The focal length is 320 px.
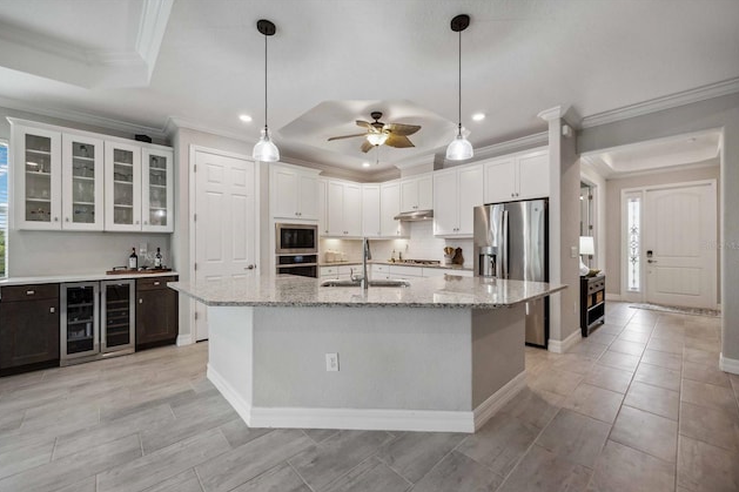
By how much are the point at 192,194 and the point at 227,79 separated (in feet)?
5.17

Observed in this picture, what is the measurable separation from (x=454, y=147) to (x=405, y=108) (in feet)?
4.70

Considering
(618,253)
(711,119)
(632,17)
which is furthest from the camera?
(618,253)

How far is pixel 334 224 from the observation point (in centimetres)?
548

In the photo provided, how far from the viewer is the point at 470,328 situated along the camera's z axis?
6.67 ft

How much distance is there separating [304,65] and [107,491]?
292 centimetres

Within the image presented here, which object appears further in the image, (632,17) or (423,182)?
(423,182)

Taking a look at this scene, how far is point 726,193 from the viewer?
9.78 feet

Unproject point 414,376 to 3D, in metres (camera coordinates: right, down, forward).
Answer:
(0.29, 0.84, 2.09)

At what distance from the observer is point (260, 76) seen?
108 inches

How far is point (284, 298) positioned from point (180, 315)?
266cm

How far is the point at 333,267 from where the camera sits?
532 cm

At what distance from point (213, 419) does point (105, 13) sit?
2907mm

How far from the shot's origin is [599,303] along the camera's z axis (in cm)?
461

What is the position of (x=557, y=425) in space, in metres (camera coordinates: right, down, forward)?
(1.22, 1.17, 2.11)

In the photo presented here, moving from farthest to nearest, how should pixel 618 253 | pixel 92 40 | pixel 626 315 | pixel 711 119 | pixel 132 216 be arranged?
pixel 618 253 → pixel 626 315 → pixel 132 216 → pixel 711 119 → pixel 92 40

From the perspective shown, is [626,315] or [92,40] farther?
[626,315]

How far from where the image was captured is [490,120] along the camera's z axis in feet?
12.1

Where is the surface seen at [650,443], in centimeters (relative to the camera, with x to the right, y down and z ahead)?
(167, 117, 192)

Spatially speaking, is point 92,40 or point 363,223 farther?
point 363,223

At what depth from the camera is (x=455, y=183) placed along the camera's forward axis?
15.6 ft

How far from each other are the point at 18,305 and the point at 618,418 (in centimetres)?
497

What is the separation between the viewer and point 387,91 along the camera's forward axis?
2.97 metres
